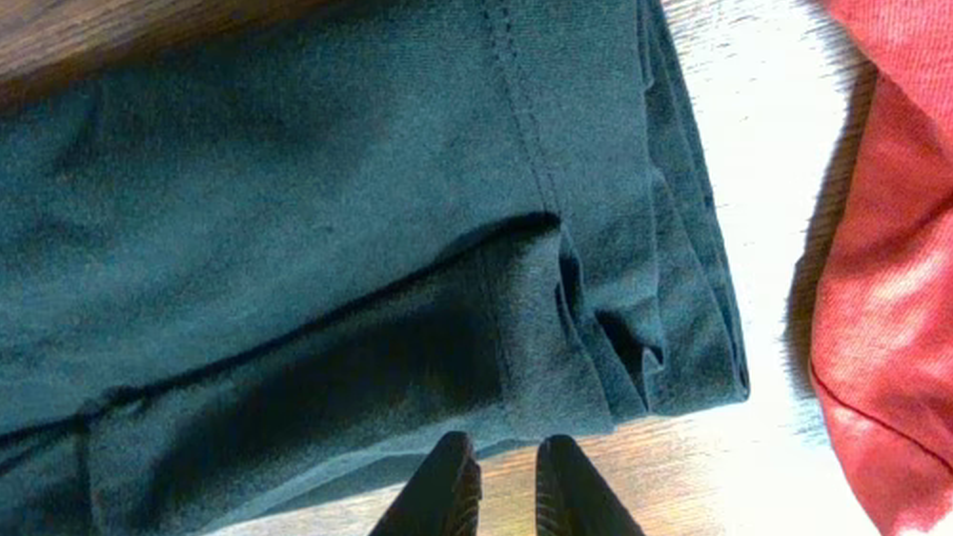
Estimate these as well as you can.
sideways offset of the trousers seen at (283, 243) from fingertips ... 53 mm to the left.
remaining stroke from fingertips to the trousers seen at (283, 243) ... 60 mm.
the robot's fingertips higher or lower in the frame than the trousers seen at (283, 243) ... Lower.
